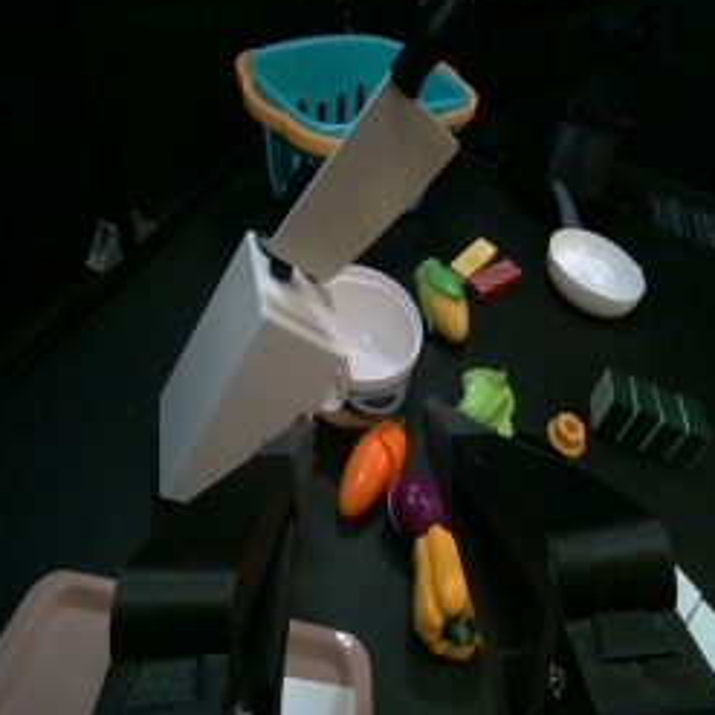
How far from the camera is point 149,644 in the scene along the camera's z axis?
0.198 feet

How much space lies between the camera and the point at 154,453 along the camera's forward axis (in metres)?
0.400

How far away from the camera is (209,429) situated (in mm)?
309

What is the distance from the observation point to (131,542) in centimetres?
35.4

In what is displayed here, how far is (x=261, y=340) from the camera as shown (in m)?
0.277

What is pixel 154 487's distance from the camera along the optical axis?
1.253 feet

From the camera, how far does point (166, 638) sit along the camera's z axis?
61mm

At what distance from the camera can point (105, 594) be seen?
0.311 metres

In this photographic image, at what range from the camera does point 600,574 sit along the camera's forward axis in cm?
6.0
